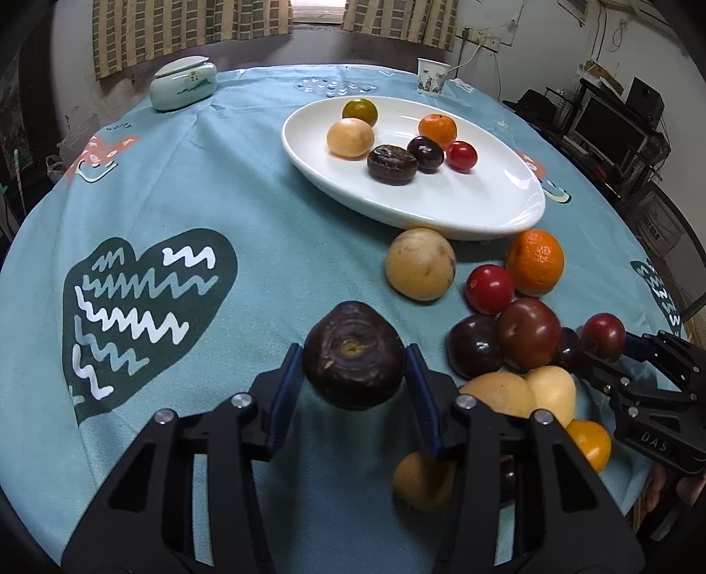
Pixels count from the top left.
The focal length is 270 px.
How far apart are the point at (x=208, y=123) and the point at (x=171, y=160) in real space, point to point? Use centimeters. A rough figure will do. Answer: Best guess: 10 cm.
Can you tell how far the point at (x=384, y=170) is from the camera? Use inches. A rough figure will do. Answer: I'd say 8 in.
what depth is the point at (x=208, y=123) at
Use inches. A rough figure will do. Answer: 11 in from the camera.
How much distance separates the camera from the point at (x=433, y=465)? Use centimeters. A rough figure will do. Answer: 8 cm, roughly.
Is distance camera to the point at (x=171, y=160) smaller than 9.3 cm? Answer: no
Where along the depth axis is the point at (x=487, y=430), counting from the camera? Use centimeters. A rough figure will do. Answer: Roughly 6 cm.
